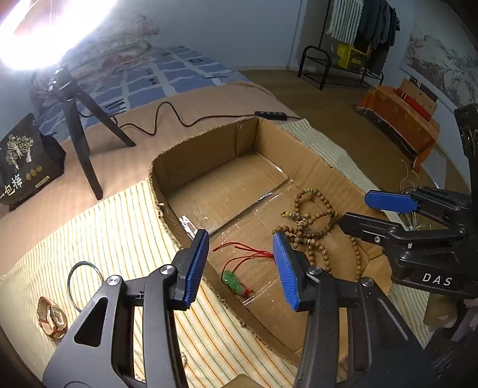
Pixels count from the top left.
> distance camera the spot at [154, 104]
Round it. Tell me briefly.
38 cm from the camera.
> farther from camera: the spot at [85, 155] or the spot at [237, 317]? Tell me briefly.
I think the spot at [85, 155].
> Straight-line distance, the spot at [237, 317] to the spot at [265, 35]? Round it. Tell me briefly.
195 cm
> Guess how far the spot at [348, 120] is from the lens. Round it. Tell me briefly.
Close to 111 cm.
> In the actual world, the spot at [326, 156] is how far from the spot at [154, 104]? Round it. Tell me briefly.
Around 40 cm.
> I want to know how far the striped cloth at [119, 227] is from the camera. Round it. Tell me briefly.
I'd estimate 20 cm.
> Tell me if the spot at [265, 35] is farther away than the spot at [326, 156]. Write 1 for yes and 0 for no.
1
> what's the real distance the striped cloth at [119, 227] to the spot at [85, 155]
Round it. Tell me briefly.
Approximately 12 cm.
